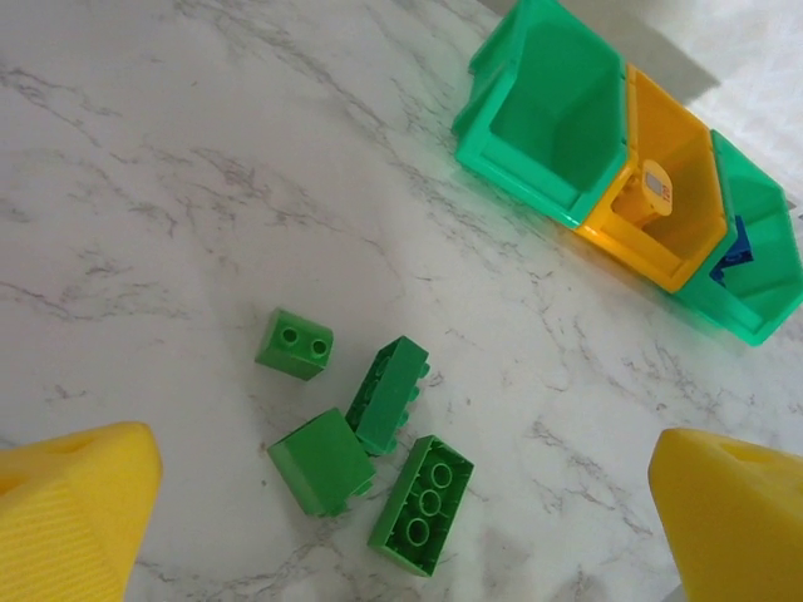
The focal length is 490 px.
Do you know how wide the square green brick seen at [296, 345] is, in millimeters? Around 33 mm across.
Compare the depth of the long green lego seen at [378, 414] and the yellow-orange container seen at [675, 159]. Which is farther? The yellow-orange container is further.
